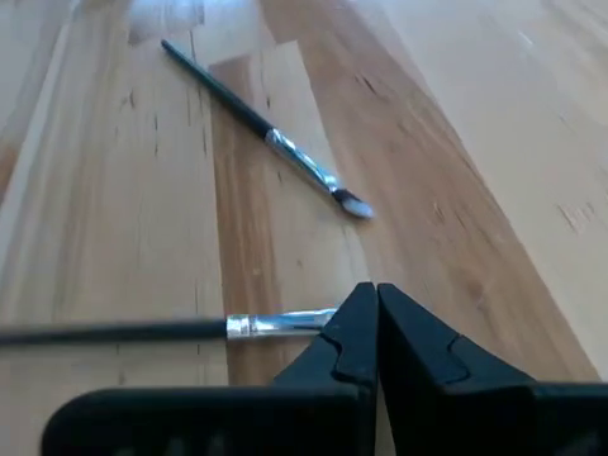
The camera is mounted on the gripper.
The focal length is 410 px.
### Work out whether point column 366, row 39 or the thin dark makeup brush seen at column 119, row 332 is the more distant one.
point column 366, row 39

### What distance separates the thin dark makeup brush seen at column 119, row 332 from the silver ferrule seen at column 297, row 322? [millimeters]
54

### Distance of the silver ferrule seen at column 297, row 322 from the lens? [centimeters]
11.3

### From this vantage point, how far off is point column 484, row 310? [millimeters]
104

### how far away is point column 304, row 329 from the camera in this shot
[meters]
0.112

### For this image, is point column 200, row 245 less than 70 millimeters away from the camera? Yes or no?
No

